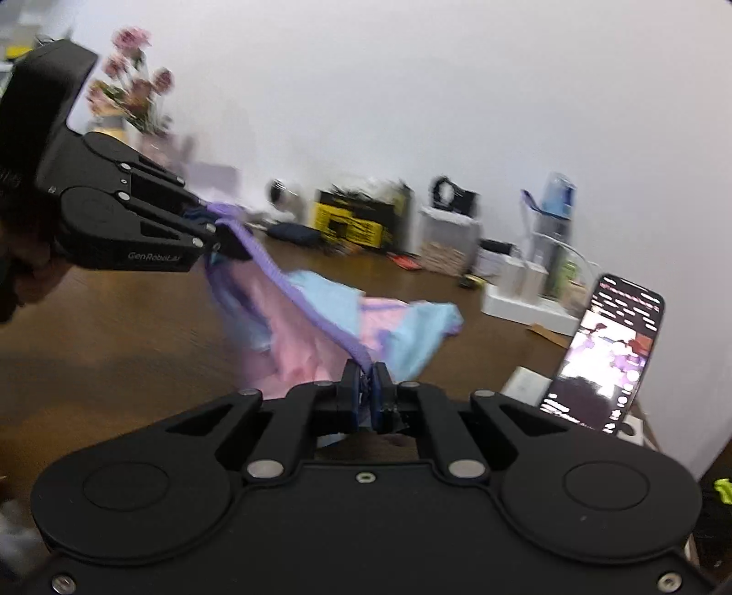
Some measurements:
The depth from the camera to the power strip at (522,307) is 47.4 centimetres.
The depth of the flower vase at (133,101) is 68.0 centimetres.
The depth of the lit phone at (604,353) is 22.0 centimetres.
